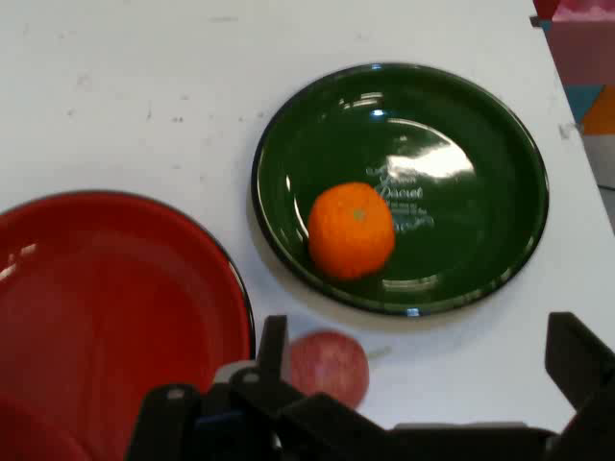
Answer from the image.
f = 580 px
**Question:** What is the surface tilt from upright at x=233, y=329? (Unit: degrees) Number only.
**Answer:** 41

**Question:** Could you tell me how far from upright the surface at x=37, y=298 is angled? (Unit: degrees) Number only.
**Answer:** 84

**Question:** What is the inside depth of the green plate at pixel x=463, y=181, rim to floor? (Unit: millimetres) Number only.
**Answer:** 29

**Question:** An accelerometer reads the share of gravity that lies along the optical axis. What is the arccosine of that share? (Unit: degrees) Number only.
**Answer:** 28

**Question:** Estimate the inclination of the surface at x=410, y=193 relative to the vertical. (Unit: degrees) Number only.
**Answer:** 90

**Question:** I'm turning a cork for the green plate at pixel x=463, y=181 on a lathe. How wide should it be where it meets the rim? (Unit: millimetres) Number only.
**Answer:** 215

